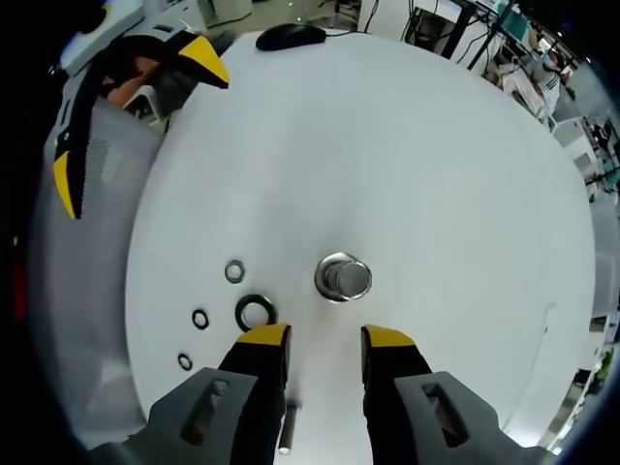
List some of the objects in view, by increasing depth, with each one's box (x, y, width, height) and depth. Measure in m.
- metal bolt: [326, 262, 45, 36]; 0.089 m
- silver metal washer: [315, 252, 57, 51]; 0.089 m
- black rubber ring: [234, 294, 43, 38]; 0.148 m

